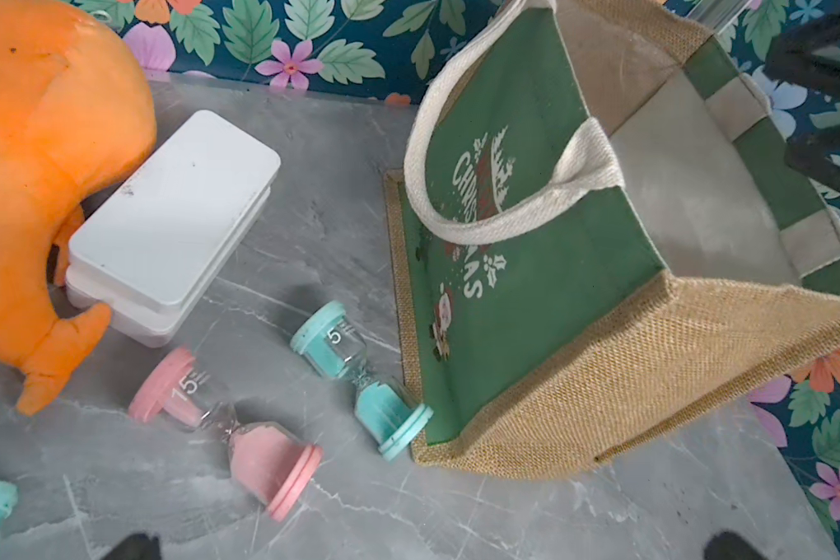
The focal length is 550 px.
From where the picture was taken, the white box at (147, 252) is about 32cm away.
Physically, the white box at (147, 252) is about 14cm in length.
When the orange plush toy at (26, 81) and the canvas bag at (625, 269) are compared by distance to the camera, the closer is the canvas bag.
